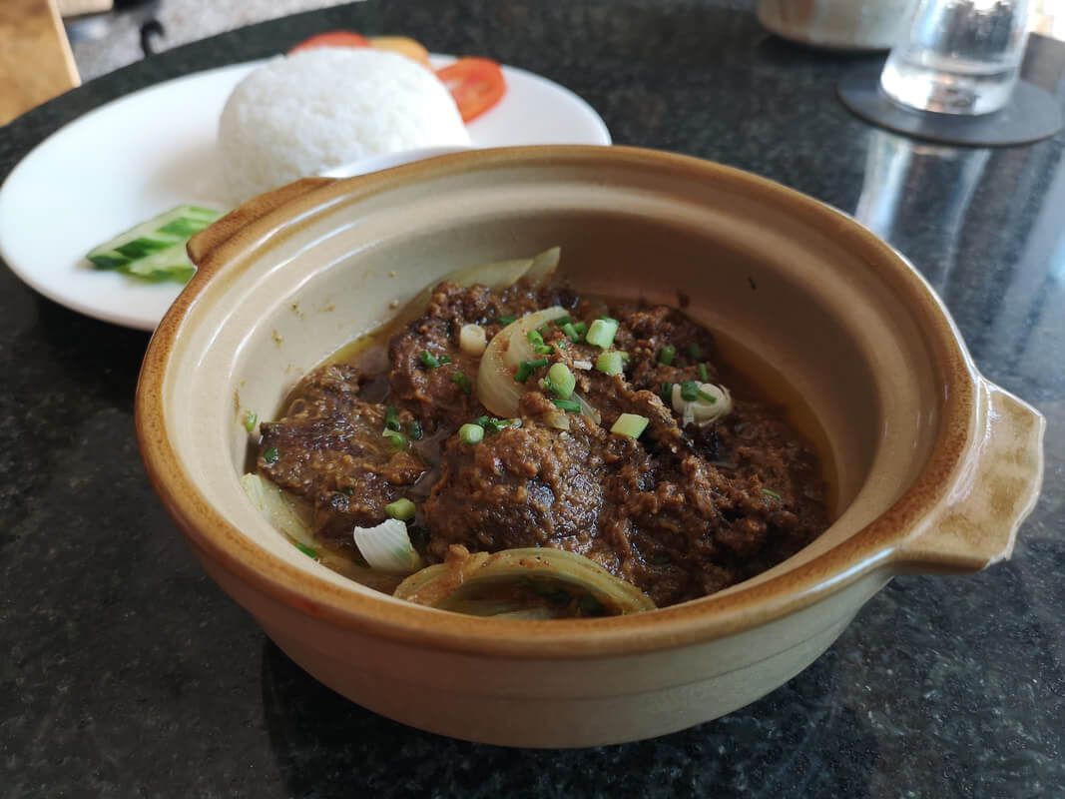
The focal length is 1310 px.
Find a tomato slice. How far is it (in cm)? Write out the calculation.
Location: (332, 41)
Edges: (288, 50), (367, 38)
Size in pixels = √((367 − 288)² + (50 − 38)²) = 80 px
True size ≈ 3.3 cm
Depth = focal length × true size ÷ size in pixels = 1310 × 3.3 ÷ 80 = 54.0 cm
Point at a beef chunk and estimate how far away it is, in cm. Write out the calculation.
Location: (336, 452)
Edges: (300, 387), (377, 521)
Size in pixels = √((377 − 300)² + (521 − 387)²) = 155 px
True size ≈ 3.8 cm
Depth = focal length × true size ÷ size in pixels = 1310 × 3.8 ÷ 155 = 32.1 cm
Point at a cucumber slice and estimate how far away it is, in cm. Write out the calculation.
Location: (156, 245)
Edges: (98, 269), (221, 216)
Size in pixels = √((221 − 98)² + (269 − 216)²) = 134 px
True size ≈ 4.3 cm
Depth = focal length × true size ÷ size in pixels = 1310 × 4.3 ÷ 134 = 42.0 cm
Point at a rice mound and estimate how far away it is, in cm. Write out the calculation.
Location: (329, 115)
Edges: (219, 139), (446, 92)
Size in pixels = √((446 − 219)² + (139 − 92)²) = 232 px
True size ≈ 8.3 cm
Depth = focal length × true size ÷ size in pixels = 1310 × 8.3 ÷ 232 = 46.9 cm
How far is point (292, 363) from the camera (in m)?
0.35
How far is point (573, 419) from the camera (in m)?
0.32
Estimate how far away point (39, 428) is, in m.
0.38
